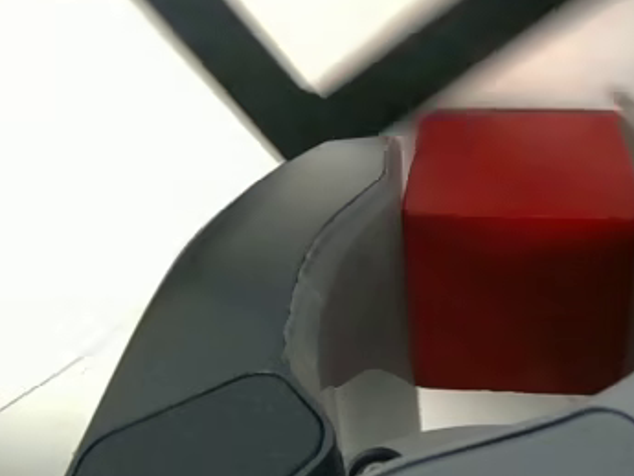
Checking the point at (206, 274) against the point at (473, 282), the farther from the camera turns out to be the point at (473, 282).
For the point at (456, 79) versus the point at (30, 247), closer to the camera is the point at (456, 79).
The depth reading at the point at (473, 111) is 14.8 centimeters.
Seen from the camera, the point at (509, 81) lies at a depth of 14.6 centimeters.
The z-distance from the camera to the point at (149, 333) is 8.6 centimeters.
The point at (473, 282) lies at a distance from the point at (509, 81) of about 5.1 centimeters.
